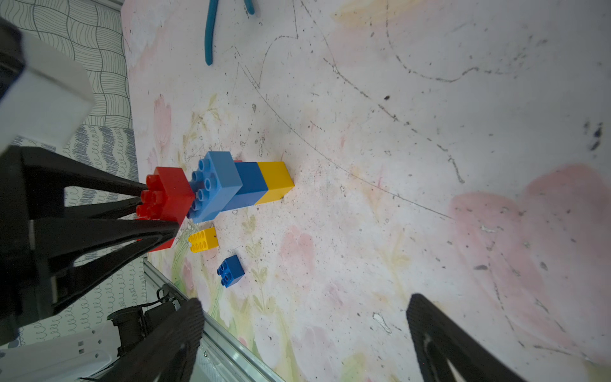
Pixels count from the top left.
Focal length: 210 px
- deeper object, the spot at <533, 277> vs the spot at <387, 280>: the spot at <387, 280>
- d_depth(the spot at <145, 155>, the spot at <193, 295>): 13.0 centimetres
- estimated depth of the spot at <383, 64>: 16.9 centimetres
